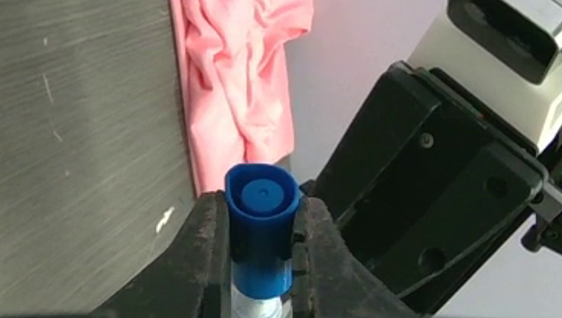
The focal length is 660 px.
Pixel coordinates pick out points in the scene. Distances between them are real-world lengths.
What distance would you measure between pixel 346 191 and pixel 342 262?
5.37 inches

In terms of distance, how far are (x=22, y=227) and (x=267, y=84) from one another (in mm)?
320

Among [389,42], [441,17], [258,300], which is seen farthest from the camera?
[389,42]

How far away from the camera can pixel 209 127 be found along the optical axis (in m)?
0.51

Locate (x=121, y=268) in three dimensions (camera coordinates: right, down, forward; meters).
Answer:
(-0.099, 0.068, 0.411)

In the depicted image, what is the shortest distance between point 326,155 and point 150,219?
34.1 cm

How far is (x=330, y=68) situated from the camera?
0.73 metres

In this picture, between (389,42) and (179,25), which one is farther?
(389,42)

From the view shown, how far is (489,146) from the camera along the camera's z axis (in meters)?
0.22

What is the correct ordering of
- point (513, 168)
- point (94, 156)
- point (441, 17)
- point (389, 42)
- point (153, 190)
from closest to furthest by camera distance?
point (513, 168)
point (441, 17)
point (94, 156)
point (153, 190)
point (389, 42)

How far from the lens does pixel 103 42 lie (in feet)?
1.29

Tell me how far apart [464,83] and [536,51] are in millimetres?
35

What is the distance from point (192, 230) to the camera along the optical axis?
119 millimetres

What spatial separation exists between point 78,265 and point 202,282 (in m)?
0.30

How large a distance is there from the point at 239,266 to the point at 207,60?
373 millimetres

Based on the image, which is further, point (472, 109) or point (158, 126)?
point (158, 126)

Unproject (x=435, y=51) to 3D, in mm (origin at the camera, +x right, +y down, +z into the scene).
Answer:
(58, -40, 247)

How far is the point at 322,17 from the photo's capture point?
2.328 feet

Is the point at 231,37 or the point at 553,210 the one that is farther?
the point at 231,37

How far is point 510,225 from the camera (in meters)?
0.25

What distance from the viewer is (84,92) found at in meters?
0.38

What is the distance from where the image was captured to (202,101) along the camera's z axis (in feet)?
1.61

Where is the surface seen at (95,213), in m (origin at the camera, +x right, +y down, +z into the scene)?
(-0.108, 0.031, 0.385)
